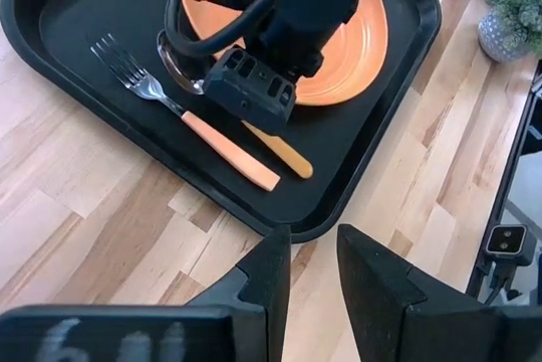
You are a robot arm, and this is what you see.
For alignment with the fork seen at x=209, y=135, the direction of travel is left.
Along the tool axis, the fork seen at x=209, y=135 sits beyond the tool tip by 21.1 cm.
